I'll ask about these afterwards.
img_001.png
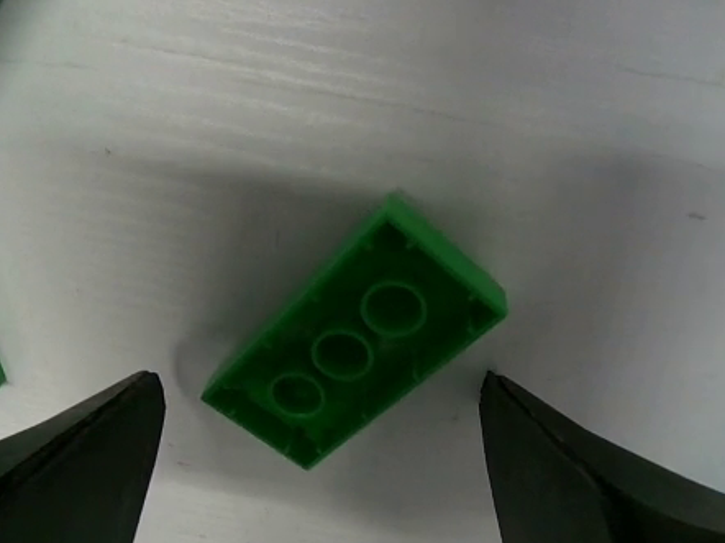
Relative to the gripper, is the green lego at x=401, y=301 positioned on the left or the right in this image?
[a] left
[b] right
[b]

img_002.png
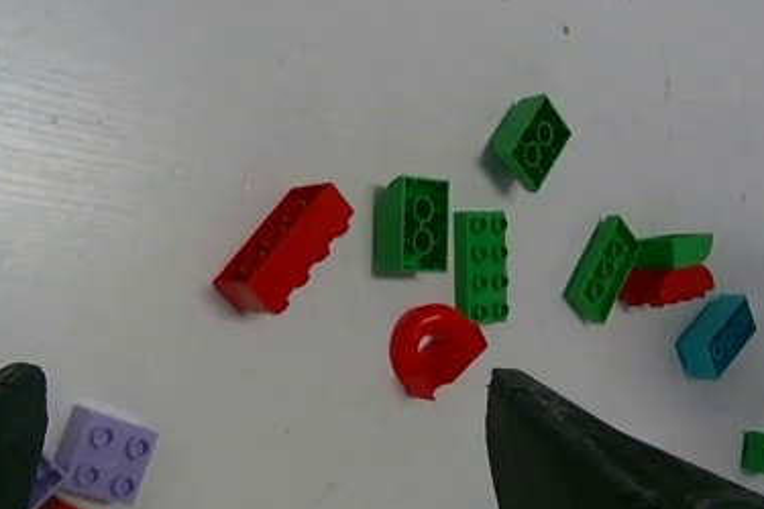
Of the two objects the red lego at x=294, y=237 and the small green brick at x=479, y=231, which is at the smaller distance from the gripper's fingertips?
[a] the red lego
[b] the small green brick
[a]

